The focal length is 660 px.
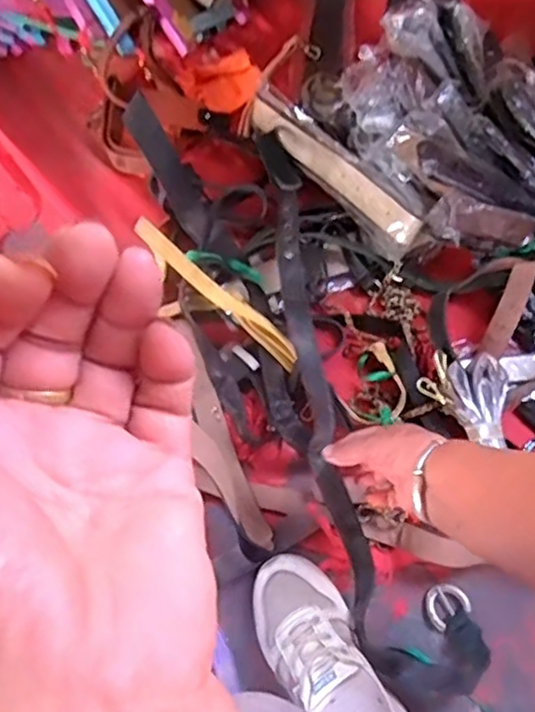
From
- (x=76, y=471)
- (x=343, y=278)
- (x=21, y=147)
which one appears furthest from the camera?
(x=21, y=147)

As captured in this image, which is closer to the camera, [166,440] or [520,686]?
[166,440]

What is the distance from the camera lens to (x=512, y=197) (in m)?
0.73

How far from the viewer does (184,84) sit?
87.8cm

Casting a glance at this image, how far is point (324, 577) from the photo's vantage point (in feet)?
2.14

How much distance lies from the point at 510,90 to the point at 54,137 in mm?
539

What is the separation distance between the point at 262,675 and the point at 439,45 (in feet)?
2.13

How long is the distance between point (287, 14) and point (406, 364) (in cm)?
51.6

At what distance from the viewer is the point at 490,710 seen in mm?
610

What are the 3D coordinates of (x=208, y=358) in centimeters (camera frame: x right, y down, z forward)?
(-5.9, 0.7, 71.1)

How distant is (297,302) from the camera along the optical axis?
2.261 feet

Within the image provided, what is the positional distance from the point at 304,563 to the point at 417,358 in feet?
0.82

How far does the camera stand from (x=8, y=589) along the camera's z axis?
0.13 meters

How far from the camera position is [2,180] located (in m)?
0.86

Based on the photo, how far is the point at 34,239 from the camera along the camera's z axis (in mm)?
845

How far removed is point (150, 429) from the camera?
19.2 centimetres

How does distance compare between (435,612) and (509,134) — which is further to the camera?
(509,134)

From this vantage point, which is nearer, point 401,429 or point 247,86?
point 401,429

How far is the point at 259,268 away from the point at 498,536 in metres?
0.46

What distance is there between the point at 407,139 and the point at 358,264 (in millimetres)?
141

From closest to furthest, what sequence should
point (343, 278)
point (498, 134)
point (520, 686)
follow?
1. point (520, 686)
2. point (498, 134)
3. point (343, 278)

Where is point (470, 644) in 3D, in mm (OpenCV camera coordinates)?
(206, 293, 618)

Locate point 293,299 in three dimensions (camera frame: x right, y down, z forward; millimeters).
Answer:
(30, -54, 690)
